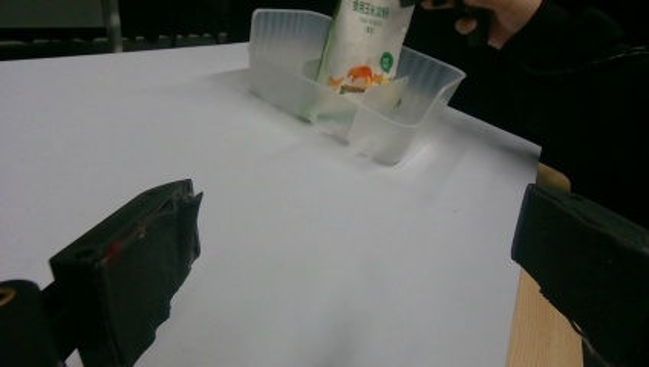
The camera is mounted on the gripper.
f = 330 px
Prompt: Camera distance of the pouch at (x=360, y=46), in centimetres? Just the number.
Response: 35.6

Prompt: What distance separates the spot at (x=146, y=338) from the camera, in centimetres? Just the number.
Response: 7.1

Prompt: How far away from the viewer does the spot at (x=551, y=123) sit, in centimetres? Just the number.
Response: 41.7

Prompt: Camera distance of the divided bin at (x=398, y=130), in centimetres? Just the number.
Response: 32.1

